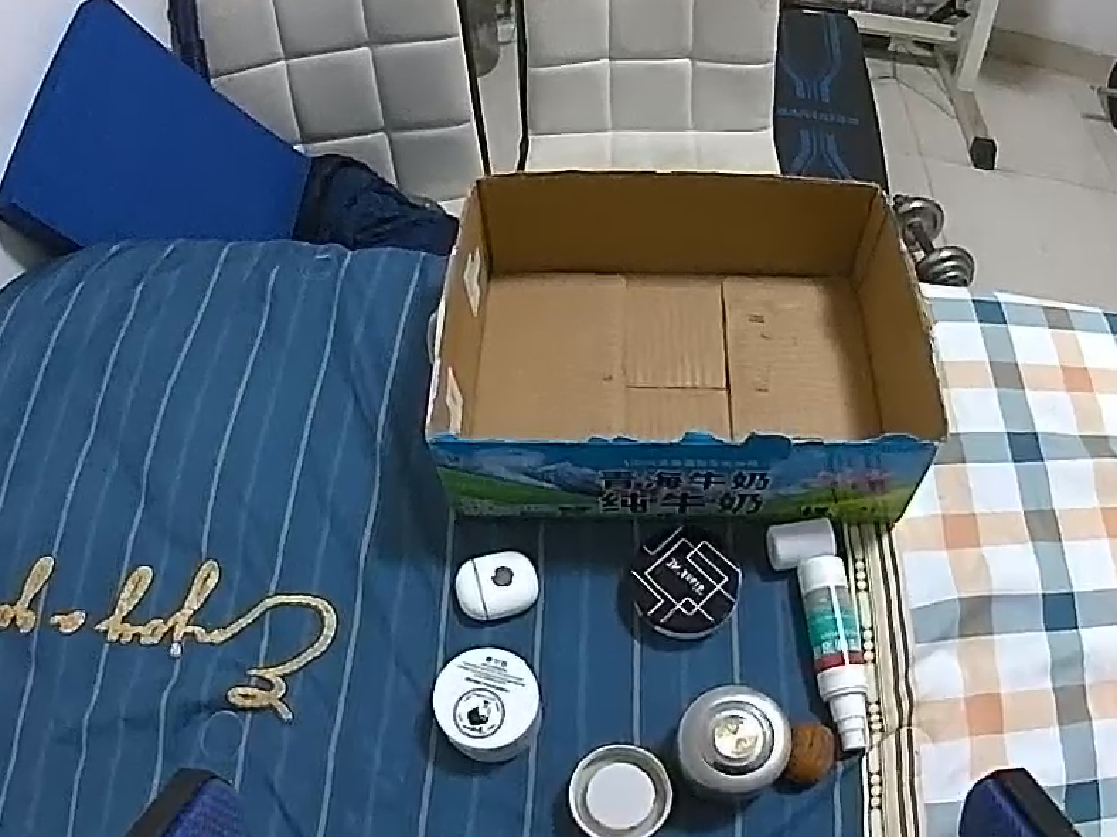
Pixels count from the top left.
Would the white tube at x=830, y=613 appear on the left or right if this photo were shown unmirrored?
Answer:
Right
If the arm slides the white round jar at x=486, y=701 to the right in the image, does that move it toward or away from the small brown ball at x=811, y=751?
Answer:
Toward
